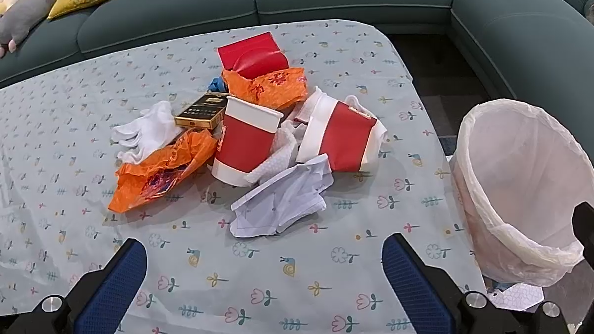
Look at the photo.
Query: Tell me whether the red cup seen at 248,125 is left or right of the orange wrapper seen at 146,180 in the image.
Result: right
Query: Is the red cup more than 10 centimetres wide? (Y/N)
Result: N
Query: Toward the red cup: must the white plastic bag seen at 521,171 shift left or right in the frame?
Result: left
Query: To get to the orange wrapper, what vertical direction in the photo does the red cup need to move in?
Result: down
